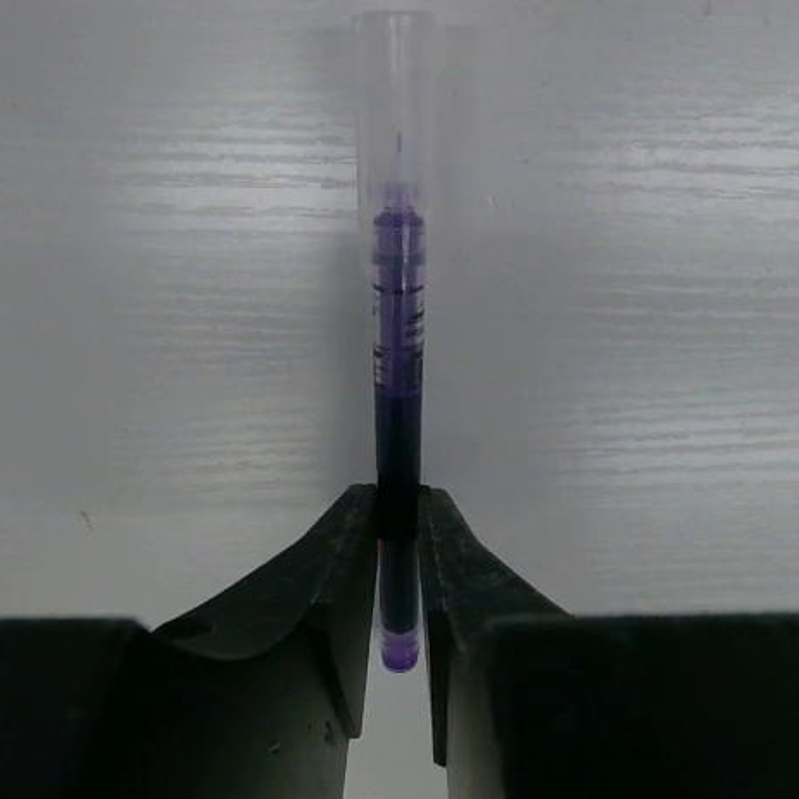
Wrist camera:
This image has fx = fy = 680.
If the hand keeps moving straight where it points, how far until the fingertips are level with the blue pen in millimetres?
49

